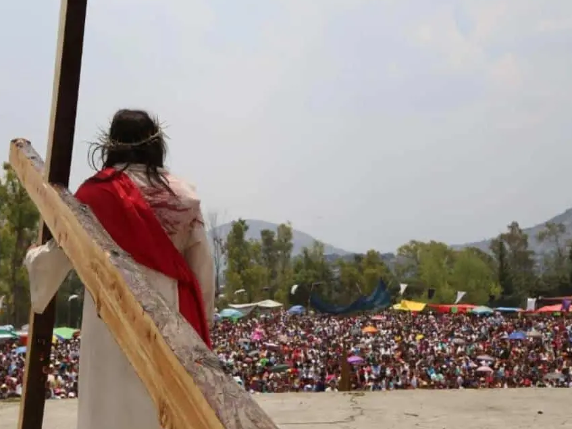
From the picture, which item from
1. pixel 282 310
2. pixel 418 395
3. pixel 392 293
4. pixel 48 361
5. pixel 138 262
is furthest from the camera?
pixel 392 293

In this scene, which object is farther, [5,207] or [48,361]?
[5,207]

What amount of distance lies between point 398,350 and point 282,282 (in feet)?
169

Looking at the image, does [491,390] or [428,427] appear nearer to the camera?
[428,427]

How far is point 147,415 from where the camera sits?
2192 mm

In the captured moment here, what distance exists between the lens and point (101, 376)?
222cm

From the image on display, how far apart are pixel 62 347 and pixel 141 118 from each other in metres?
23.9

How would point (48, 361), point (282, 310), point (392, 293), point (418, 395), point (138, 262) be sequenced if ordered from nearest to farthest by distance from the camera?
1. point (138, 262)
2. point (48, 361)
3. point (418, 395)
4. point (282, 310)
5. point (392, 293)

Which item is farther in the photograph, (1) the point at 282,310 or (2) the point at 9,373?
(1) the point at 282,310

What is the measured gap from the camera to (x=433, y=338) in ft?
93.7

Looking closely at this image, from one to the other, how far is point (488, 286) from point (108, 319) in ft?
243

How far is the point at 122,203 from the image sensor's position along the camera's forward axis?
2233 mm

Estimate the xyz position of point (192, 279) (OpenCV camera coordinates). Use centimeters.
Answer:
(-31, 22, 233)

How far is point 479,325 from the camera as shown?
34759 millimetres

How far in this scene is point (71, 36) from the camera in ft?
8.32

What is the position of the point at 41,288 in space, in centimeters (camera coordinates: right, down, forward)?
(-85, 26, 242)

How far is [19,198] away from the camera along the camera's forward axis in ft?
123

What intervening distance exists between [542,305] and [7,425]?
6095 centimetres

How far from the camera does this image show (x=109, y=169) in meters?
2.38

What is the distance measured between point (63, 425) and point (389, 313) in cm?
4596

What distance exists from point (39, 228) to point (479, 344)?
24.7m

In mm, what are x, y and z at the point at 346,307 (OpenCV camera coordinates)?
(3718, 5782, 43478)

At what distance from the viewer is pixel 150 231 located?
2239 millimetres
